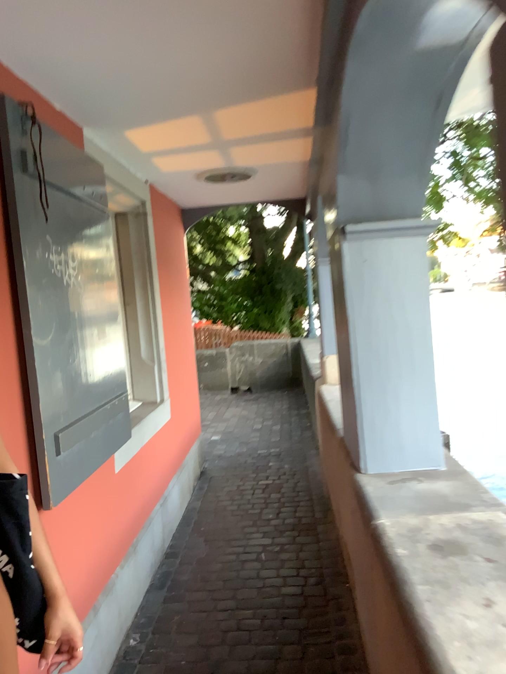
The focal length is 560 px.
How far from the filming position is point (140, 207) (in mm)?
3375

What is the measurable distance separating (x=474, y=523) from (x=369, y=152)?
117cm

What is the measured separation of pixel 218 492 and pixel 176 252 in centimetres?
177

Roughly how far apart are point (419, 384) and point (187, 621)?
56.9 inches

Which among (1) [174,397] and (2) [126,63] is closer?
(2) [126,63]

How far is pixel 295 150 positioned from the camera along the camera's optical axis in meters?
3.04

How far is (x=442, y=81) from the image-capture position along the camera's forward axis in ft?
4.96

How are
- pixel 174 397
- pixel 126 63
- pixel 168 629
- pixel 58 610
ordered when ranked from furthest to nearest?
pixel 174 397, pixel 168 629, pixel 126 63, pixel 58 610

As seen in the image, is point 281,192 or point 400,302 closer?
point 400,302

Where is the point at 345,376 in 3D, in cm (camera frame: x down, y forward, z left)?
(20, 244, -41)

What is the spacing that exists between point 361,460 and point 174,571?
4.23ft

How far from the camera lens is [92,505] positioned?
214 cm

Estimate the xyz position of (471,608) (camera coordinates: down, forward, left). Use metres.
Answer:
(0.59, 1.18, -0.46)

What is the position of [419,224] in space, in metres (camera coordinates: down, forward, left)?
(-0.38, 2.01, -0.60)

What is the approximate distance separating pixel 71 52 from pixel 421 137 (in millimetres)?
1112

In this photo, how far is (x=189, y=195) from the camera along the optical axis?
4258mm

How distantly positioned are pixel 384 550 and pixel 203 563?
5.57ft

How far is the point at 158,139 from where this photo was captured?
107 inches

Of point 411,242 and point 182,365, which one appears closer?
point 411,242

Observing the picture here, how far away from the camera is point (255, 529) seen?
10.9 ft

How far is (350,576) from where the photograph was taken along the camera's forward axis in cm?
252

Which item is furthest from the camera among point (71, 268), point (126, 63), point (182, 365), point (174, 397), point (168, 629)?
point (182, 365)

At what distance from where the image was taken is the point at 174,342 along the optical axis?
4.00 metres
